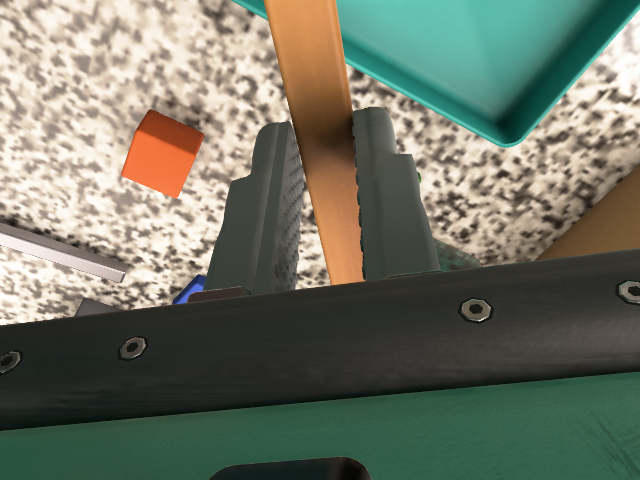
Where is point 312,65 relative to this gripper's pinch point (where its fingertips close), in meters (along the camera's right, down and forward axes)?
(-0.004, -0.018, -0.018)

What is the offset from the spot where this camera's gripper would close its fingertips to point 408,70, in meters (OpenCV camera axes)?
(0.046, -0.062, 0.121)

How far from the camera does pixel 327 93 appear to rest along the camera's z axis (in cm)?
14.9

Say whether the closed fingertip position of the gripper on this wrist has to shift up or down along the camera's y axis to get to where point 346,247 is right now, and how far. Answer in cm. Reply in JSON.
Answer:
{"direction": "down", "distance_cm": 3.3}

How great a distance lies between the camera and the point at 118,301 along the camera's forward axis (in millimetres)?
414

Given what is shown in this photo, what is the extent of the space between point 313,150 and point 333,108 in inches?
0.60

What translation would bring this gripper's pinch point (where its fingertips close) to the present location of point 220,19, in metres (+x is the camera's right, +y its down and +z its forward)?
(-0.054, -0.086, 0.111)

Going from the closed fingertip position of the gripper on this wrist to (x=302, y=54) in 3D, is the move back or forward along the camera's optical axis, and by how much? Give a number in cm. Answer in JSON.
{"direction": "back", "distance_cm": 2.0}

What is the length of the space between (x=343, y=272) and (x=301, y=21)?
90 mm

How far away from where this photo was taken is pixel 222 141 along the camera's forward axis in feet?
1.05

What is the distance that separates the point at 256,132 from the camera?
0.32 metres

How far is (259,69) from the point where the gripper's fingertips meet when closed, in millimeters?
148

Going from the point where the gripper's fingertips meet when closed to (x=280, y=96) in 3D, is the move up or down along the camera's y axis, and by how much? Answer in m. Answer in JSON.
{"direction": "up", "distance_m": 0.053}

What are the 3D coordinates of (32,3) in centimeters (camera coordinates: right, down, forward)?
(-15.0, -12.3, 27.1)

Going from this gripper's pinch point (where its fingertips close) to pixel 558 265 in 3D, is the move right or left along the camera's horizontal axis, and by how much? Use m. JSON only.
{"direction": "right", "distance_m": 0.032}

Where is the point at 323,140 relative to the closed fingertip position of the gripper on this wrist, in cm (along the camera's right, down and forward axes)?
(-0.1, 0.0, -0.4)

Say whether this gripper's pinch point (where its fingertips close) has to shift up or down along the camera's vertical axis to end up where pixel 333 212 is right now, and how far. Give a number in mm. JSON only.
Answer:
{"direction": "down", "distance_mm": 21}

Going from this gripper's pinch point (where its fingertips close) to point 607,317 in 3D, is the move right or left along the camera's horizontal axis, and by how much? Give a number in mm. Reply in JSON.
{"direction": "right", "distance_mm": 35}

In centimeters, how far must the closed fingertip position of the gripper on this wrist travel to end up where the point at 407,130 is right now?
16.1
